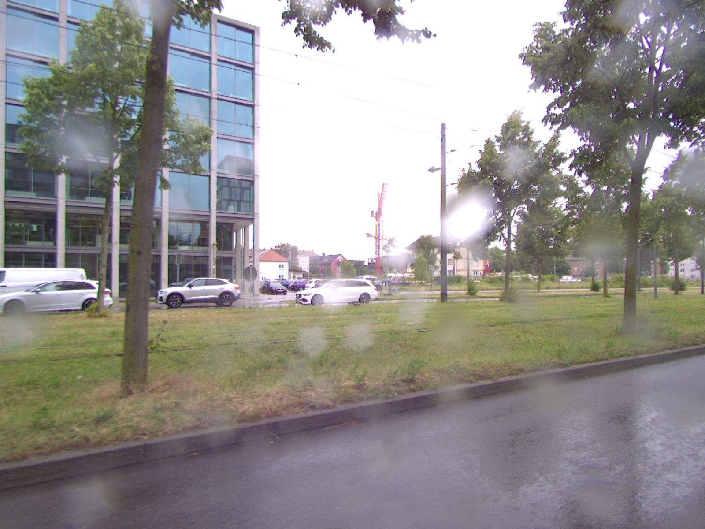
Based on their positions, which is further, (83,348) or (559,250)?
(559,250)

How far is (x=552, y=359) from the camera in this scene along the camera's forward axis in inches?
254

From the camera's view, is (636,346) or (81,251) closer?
(636,346)

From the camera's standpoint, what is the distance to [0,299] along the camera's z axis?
16.5m

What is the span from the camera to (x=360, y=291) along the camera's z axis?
79.3ft

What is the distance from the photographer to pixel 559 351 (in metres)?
6.92

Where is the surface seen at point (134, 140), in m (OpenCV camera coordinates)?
(-2.35, -1.28, 4.59)

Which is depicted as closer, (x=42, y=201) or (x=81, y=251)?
(x=42, y=201)

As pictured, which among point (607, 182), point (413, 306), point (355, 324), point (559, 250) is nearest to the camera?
point (355, 324)

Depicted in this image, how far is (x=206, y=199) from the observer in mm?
38596

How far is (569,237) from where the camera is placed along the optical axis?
165ft

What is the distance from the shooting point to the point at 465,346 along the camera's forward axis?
8.08 m

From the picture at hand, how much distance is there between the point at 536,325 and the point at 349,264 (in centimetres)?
5188

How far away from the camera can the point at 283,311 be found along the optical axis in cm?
1538

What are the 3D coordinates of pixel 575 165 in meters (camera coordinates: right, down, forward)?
(5.20, -2.22, 10.33)

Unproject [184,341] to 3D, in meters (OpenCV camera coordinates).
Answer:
(-3.29, 1.46, 8.38)

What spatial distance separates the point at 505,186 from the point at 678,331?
1680 cm

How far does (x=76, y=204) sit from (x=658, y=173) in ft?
154

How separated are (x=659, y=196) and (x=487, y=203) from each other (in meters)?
18.8

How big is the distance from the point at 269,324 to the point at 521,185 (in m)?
19.9

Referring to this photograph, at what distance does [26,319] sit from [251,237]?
28.9 meters

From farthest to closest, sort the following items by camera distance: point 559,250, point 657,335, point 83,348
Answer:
point 559,250 → point 657,335 → point 83,348

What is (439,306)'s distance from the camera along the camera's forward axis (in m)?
17.8
